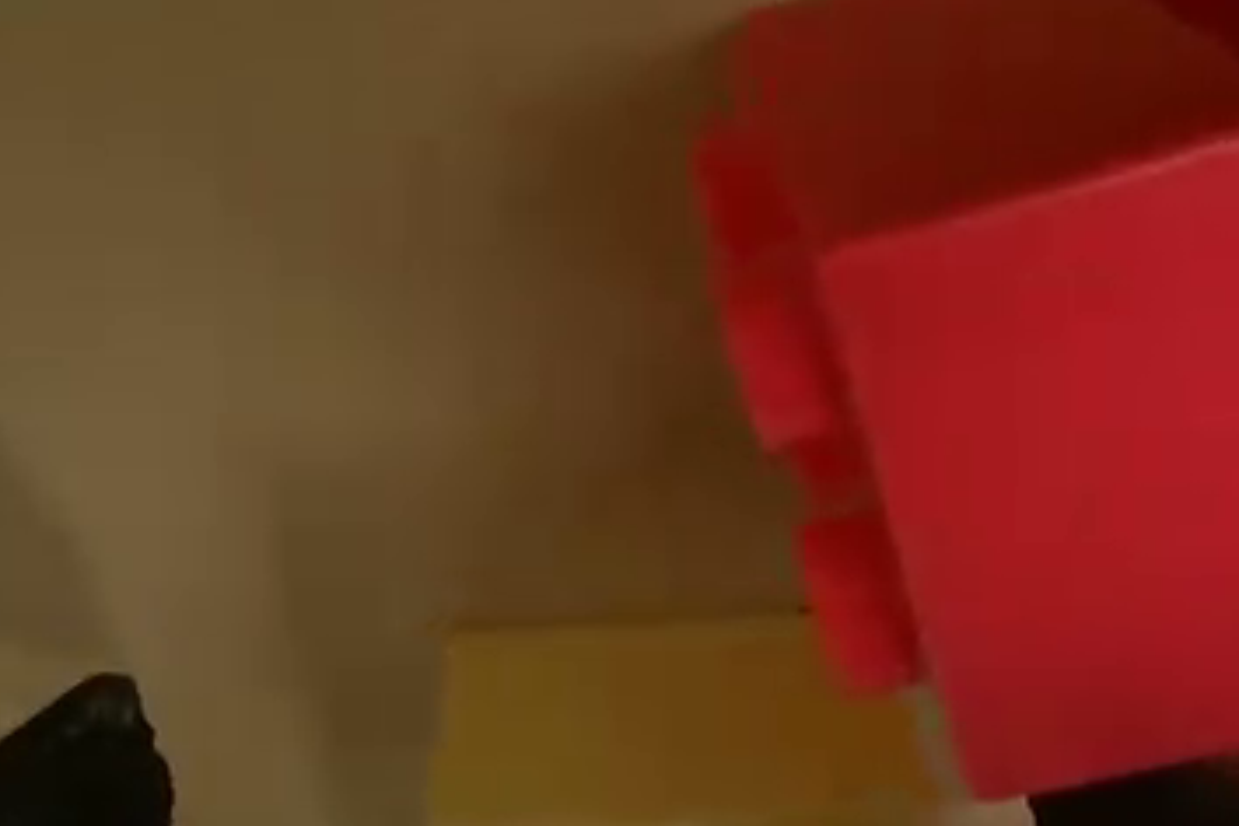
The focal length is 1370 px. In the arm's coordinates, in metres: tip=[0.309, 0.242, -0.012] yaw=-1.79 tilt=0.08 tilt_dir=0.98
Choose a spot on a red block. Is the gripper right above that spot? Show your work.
Red block: at (1016, 225)
Going straight down, the gripper lands at: (590, 754)
Offset right in the image ≈ 0.019 m
Offset up in the image ≈ 0.050 m
Image right, in the arm's axes = (cos(yaw), sin(yaw)) = (cos(-1.79), sin(-1.79)) = (-0.217, -0.976)
Image up, in the arm's axes = (-sin(yaw), cos(yaw)) = (0.976, -0.217)
Move = offset right * image right + offset up * image up = 0.019 * (-0.217, -0.976) + 0.050 * (0.976, -0.217) = (0.045, -0.029) m
Goal = tip + move = (0.309, 0.242) + (0.045, -0.029) = (0.354, 0.213) m
Length of the move = sqrt(0.045^2 + (-0.029)^2) = 0.054 m
Lined up (within 0.02 m)? 0.054 >= 0.02, so no
